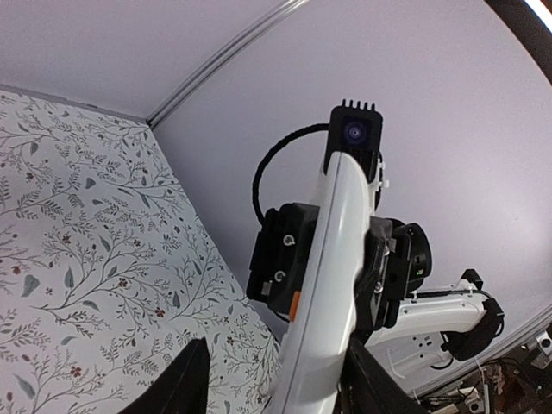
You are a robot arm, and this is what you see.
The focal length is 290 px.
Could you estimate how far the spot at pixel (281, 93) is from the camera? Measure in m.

0.687 m.

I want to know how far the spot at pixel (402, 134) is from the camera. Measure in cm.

61.1 cm.

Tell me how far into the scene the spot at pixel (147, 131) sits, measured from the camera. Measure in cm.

70.7 cm.

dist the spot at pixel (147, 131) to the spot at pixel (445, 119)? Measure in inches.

29.0 in.

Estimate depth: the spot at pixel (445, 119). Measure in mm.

579 mm.

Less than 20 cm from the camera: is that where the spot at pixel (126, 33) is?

No.

